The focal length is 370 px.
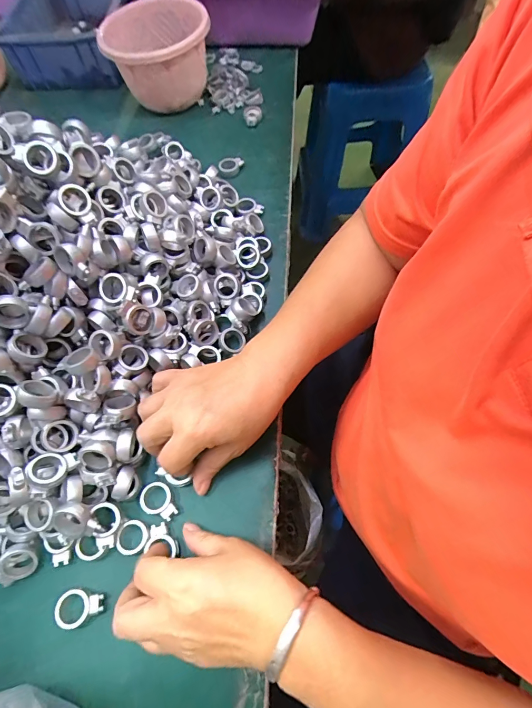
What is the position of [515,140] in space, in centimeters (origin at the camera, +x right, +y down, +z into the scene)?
(11.2, -9.5, 17.0)

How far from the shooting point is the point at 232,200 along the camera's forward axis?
0.457 metres

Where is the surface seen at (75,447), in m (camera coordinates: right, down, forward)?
(-0.154, 0.077, 0.292)

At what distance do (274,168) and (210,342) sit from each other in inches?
10.68

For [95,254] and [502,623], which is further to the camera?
[95,254]

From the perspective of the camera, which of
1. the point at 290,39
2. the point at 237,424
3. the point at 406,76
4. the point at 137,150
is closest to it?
the point at 237,424

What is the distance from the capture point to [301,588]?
0.220 m

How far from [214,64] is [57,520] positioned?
0.613 m

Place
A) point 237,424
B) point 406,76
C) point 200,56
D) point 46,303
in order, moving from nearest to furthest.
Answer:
point 237,424 < point 46,303 < point 200,56 < point 406,76

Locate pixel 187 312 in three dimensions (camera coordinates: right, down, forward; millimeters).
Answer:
(-74, -38, 348)

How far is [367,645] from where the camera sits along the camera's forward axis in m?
0.199

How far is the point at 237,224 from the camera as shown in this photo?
39.9cm

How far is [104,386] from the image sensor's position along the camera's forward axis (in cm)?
29.4

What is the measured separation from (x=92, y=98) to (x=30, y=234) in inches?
15.96

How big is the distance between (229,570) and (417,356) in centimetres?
18.0

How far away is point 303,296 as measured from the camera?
0.322m

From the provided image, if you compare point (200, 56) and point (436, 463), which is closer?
point (436, 463)

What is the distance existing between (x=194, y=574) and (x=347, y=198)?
3.968 feet

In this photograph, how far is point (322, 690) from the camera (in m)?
0.188

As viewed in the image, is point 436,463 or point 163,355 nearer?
point 436,463

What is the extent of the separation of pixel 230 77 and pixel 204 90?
47 millimetres

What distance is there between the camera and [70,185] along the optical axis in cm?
32.5

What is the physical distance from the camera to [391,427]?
0.258m
